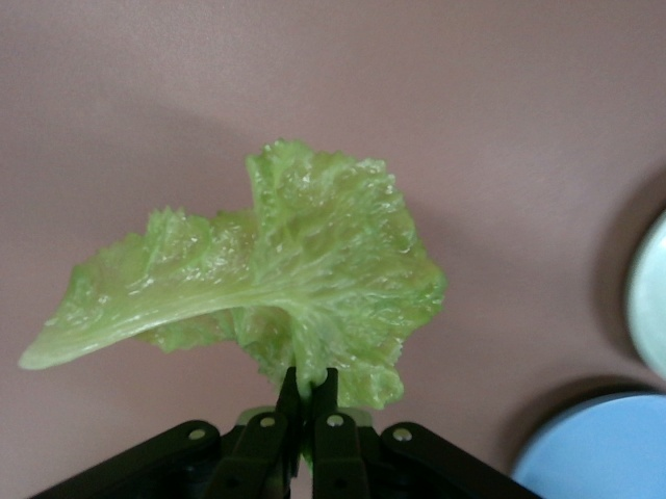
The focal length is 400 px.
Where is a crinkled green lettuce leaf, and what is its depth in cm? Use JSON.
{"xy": [317, 278], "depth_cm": 13.6}
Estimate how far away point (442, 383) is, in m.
0.350
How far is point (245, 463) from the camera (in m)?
0.092
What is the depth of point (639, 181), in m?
0.304
